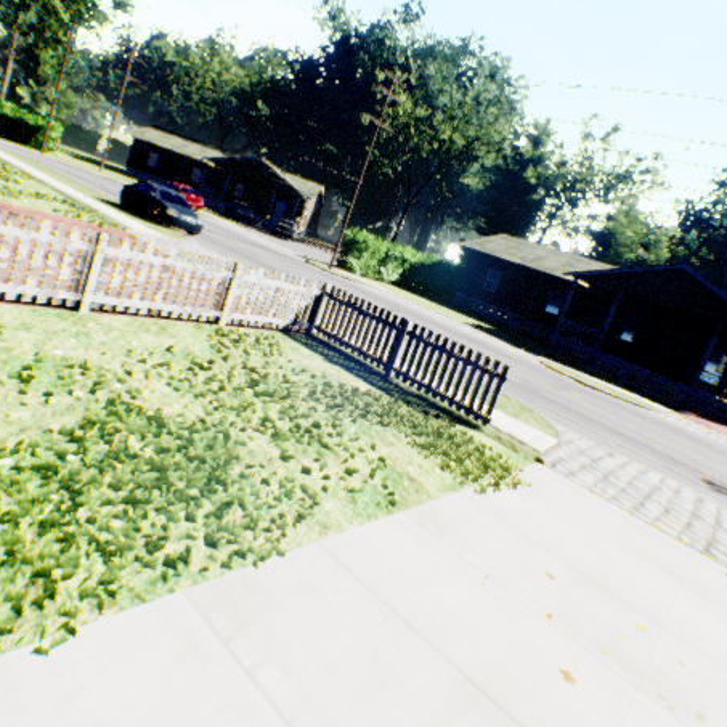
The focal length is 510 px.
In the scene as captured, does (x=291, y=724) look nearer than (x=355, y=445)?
Yes

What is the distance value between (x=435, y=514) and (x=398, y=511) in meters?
0.47

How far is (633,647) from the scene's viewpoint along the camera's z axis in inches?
181

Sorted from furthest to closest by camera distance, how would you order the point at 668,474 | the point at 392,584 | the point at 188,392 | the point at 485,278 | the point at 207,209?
the point at 207,209 > the point at 485,278 > the point at 668,474 > the point at 188,392 > the point at 392,584

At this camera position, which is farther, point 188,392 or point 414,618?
point 188,392

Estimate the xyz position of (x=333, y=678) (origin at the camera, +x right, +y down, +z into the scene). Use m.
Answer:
(-0.17, 1.91, 3.37)

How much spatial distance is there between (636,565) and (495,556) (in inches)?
84.8

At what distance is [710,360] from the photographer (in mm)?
36168

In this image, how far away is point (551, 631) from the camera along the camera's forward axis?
4467 millimetres

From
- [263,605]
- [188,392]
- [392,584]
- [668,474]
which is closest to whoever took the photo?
[263,605]

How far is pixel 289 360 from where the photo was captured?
944cm

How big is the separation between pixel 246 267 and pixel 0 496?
6.92 metres

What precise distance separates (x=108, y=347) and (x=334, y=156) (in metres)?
64.1

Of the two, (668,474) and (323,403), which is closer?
(323,403)

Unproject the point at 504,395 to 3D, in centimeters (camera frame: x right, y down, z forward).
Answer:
(353, 75, 1254)

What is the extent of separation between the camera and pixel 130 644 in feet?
10.4

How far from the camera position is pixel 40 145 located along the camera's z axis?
4461 cm

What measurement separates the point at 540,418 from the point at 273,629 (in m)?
9.14

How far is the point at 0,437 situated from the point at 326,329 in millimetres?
7773

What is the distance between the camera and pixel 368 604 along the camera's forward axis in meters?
4.09

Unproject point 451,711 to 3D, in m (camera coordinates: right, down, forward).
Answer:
(0.57, 2.16, 3.40)

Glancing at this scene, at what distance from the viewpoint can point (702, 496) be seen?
9.91 m

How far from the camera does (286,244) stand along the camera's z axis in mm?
39933
